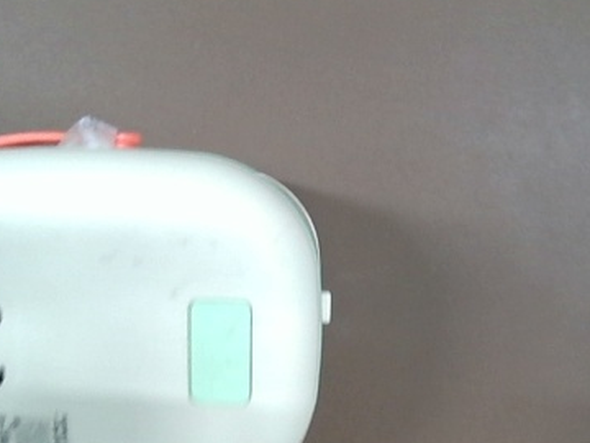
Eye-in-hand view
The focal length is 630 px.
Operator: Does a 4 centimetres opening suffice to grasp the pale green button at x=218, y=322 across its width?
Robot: Yes.
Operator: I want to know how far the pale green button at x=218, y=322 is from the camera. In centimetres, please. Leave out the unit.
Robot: 25.7
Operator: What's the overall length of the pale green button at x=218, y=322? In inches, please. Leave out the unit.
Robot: 1.8
